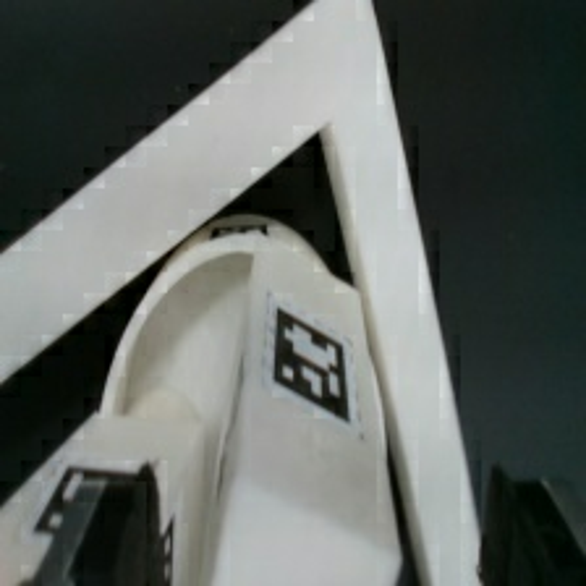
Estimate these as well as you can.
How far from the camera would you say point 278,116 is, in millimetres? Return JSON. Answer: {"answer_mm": 131}
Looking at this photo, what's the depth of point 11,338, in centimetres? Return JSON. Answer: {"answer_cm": 12.9}
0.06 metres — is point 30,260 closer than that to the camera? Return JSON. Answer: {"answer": false}
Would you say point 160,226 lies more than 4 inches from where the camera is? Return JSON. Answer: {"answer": true}
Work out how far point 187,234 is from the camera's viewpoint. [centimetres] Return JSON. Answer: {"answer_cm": 13.4}
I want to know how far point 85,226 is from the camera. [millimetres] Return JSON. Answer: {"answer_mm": 128}
